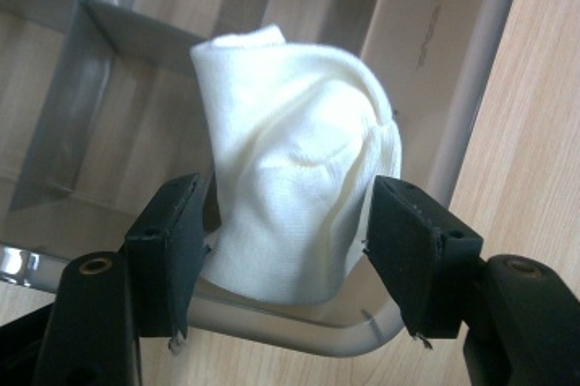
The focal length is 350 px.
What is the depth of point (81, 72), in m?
0.134
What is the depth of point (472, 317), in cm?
6.9
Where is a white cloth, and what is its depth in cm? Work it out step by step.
Pixel: (303, 130)
Opposite edges: (293, 45), (306, 302)
Span in pixels = sqrt((306 - 293)**2 + (302 - 45)**2) = 257 px
Physical span ~ 6.8 cm
Depth = focal length * physical span / span in pixels = 350 * 6.8 / 257 = 9.3 cm
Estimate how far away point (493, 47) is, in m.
0.103
